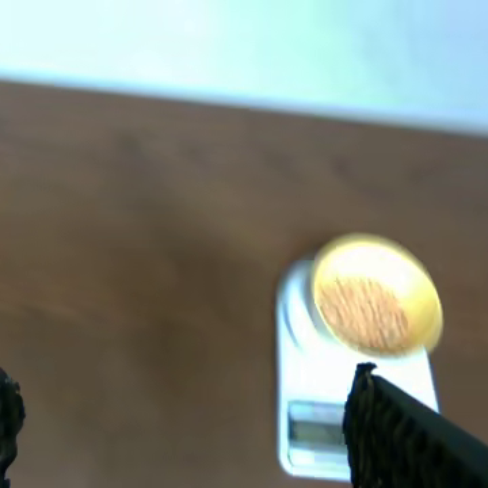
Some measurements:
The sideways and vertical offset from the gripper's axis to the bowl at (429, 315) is 222 mm right and 163 mm down.
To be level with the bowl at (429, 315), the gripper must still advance 264 mm.
